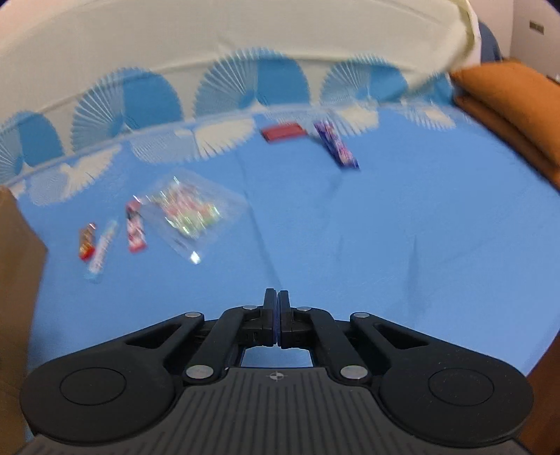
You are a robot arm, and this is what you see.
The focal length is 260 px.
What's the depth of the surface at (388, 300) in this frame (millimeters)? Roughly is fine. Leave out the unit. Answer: 242
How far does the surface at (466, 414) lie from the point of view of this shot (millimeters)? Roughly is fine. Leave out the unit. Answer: 34
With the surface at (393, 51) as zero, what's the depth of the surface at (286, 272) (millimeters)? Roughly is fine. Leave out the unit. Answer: -267
